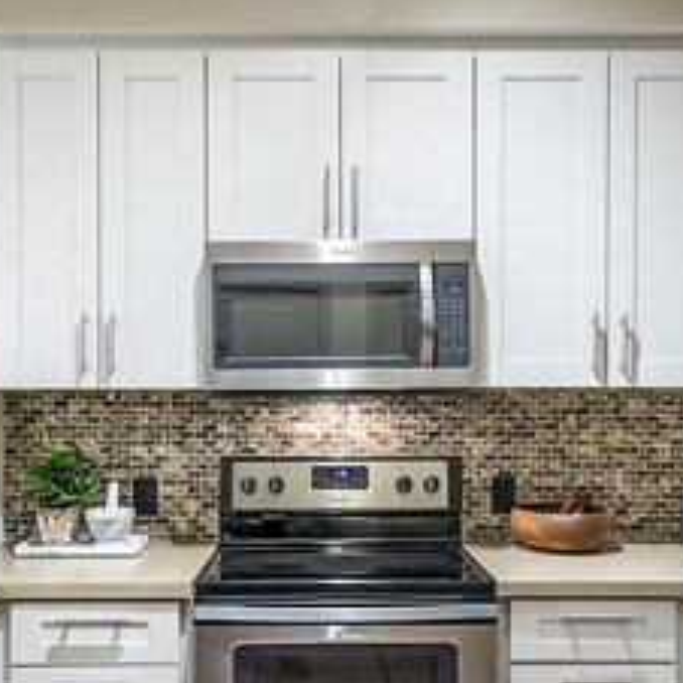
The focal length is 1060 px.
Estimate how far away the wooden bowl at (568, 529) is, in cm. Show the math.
Endpoints: (508, 530), (616, 530)
Actual size ≈ 29.0 cm
Apparent size = 616 - 508 = 108 px
Depth = focal length × actual size / apparent size = 1060 × 29.0 / 108 = 284.6 cm
